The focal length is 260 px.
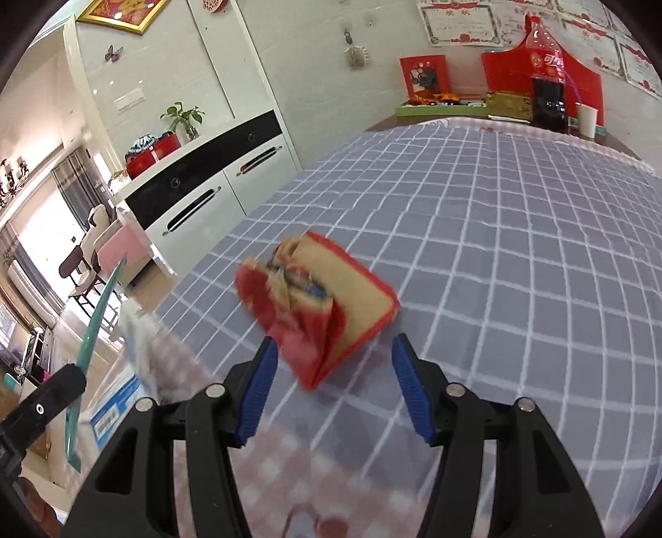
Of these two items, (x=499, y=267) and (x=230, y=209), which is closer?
(x=499, y=267)

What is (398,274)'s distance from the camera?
0.202 meters

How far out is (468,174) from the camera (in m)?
0.291

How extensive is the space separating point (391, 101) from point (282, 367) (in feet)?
3.593

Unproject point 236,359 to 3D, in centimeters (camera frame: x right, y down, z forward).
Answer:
(-7.8, 6.5, 18.6)

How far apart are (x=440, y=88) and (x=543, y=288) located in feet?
2.827

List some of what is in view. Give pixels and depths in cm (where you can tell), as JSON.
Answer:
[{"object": "paper cup", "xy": [587, 120]}, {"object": "cola bottle", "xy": [545, 78]}, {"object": "crushed red carton", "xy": [318, 301], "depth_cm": 14.0}, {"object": "green tray", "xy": [438, 108], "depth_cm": 58.0}, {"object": "grey checked tablecloth", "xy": [496, 248], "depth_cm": 18.8}]

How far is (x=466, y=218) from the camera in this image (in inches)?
8.96

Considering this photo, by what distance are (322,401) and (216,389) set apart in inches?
3.39

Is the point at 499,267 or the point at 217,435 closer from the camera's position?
the point at 217,435

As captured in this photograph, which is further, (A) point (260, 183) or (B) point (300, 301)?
(A) point (260, 183)

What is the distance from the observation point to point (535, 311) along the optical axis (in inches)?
5.37

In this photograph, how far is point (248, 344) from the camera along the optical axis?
0.636ft

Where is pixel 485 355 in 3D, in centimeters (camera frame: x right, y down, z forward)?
(9.4, 4.8, 13.2)

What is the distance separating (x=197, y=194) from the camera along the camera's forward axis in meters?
0.911

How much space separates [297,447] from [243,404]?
0.079 meters

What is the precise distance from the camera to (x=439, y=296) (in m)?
0.174

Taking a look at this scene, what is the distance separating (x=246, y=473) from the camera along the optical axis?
11.7 cm
